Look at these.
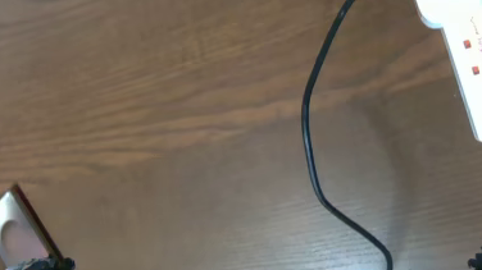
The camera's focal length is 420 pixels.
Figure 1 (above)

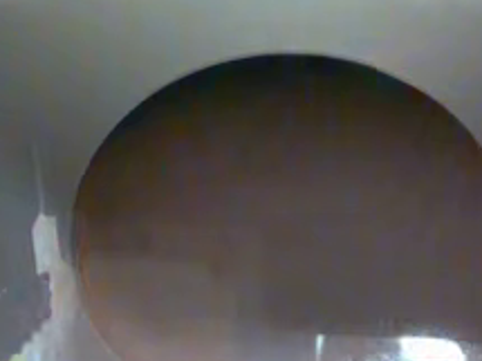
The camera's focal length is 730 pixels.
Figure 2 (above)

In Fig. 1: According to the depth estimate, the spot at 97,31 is 49.8 centimeters from the camera.
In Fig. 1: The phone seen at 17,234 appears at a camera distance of 54.7 centimeters.
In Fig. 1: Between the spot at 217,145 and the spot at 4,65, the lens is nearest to the spot at 217,145.
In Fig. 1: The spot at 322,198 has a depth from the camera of 39.4 centimeters.
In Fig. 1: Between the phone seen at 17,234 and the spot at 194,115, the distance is 29.6 centimeters.
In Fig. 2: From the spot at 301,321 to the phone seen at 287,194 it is 1.7 centimeters.
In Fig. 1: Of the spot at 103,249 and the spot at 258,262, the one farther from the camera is the spot at 103,249.
